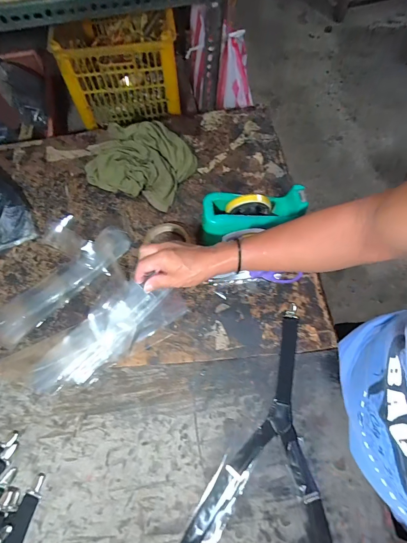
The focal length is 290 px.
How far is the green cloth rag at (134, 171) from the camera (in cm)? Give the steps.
Edge pixels: (108, 126), (191, 175)
Real span ≈ 21.5 cm
Span in pixels = √((191 - 108)² + (175 - 126)²) = 96 px
Distance = focal length · real span / span in pixels = 290 · 21.5 / 96 = 64.9 cm
